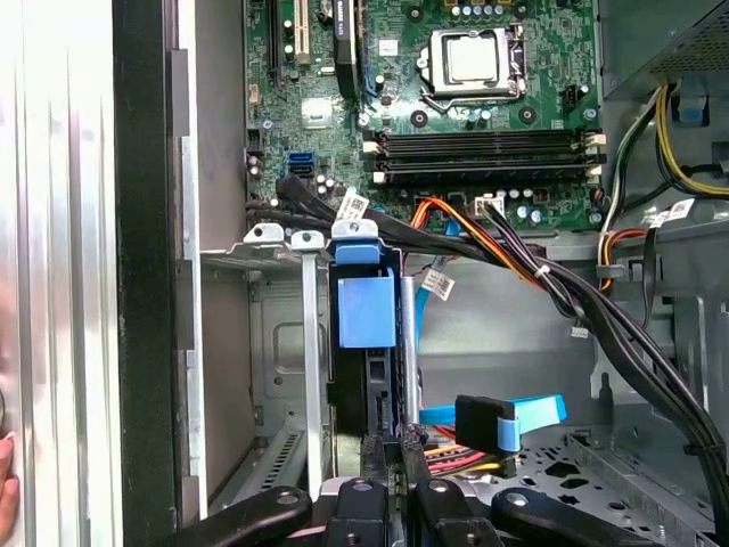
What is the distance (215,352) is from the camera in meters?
0.243

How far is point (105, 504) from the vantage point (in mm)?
331

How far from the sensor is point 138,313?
0.501ft

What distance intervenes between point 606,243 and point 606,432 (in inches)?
5.33

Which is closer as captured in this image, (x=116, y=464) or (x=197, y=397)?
(x=197, y=397)

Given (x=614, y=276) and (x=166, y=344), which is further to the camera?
(x=614, y=276)

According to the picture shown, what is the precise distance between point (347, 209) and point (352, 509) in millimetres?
168

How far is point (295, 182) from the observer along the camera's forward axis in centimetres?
26.1

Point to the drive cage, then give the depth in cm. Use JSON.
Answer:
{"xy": [268, 341], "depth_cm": 32.3}

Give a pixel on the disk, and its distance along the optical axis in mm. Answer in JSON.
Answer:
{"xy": [365, 311], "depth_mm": 169}

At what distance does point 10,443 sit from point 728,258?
1.521ft

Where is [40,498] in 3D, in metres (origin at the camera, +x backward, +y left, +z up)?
(-0.331, 0.241, -0.163)

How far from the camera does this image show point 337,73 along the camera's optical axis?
0.853ft

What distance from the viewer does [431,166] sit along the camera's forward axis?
0.298 metres

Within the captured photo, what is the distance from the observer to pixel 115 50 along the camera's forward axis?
155 mm

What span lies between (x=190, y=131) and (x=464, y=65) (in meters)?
0.219

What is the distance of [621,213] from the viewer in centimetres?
31.5

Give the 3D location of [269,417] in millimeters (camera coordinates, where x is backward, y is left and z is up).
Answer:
(-321, 68, -99)

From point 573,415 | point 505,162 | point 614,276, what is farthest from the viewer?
point 573,415
